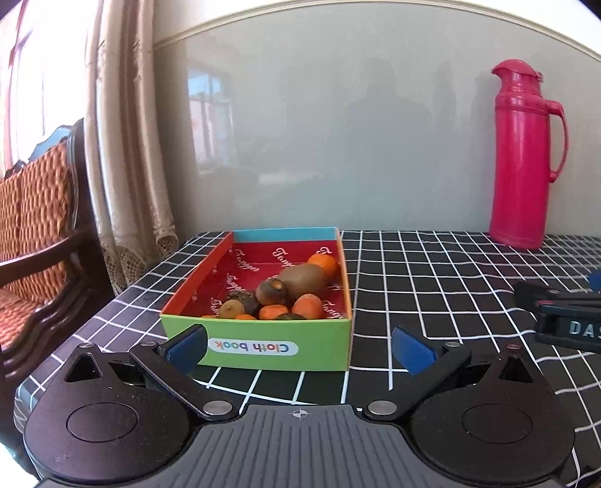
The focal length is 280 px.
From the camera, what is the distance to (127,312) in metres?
0.334

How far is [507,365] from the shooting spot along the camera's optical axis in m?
0.071

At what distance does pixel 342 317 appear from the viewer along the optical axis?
30.6 centimetres

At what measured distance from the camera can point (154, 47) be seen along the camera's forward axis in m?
0.528

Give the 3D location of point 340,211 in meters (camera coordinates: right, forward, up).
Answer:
(0.087, 0.612, 0.105)

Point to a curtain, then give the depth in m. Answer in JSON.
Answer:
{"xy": [128, 150], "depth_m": 0.549}

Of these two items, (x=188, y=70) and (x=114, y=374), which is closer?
(x=114, y=374)

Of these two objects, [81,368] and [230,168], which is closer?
[81,368]

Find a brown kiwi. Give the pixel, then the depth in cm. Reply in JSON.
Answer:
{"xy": [302, 280], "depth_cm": 31.6}

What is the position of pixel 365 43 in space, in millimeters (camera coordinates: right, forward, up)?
(138, 457, 458)

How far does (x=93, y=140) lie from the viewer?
1.601ft

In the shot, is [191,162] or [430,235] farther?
[191,162]

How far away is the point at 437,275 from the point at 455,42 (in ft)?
1.697

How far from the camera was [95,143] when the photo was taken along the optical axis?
49.2cm

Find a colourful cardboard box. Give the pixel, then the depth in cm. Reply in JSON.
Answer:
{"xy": [259, 347], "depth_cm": 22.4}

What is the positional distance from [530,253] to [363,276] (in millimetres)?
355

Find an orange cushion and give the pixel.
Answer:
(34, 233)

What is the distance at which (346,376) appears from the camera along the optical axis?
227 millimetres

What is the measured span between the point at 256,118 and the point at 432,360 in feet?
2.010

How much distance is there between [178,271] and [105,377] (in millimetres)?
416

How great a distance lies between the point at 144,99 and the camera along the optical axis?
51.4 cm
